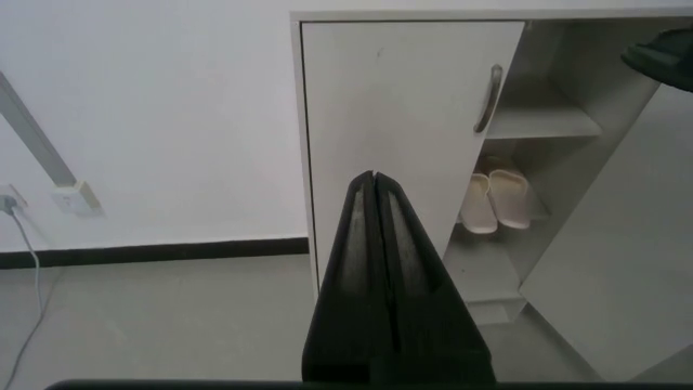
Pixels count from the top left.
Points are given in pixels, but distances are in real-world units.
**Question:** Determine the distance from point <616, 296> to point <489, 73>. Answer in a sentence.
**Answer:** Point <489, 73> lies at a distance from point <616, 296> of about 519 mm.

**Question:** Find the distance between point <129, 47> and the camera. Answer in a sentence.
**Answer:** In this image, the depth of point <129, 47> is roughly 658 mm.

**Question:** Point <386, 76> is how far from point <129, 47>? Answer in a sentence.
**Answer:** In the real scene, point <129, 47> and point <386, 76> are separated by 530 mm, point to point.

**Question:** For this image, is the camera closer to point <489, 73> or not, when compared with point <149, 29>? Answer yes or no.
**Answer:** yes

